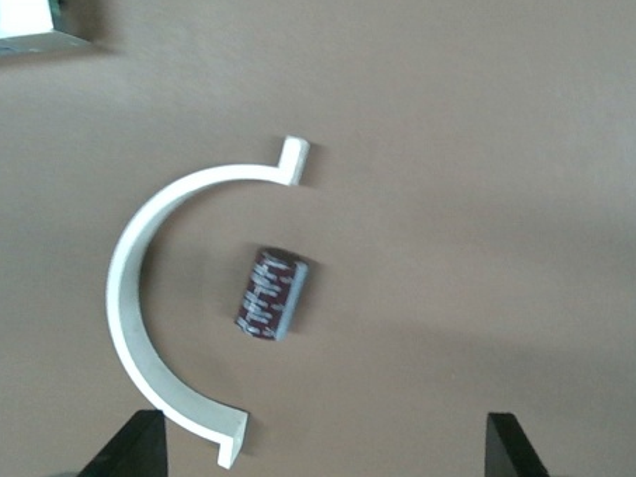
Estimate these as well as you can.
**Question:** what is distance of the electrolytic capacitor to the camera
Write "not visible" for anything that's not in the picture.
**Answer:** Around 30.1 cm.

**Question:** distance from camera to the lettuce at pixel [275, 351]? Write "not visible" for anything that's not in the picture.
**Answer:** not visible

**Question:** Is point [291, 372] out past 20 cm from the camera? Write 1 for yes and 0 for no.
**Answer:** 1

**Question:** Can you see a white curved bracket? Write 1 for yes and 0 for no.
**Answer:** 1

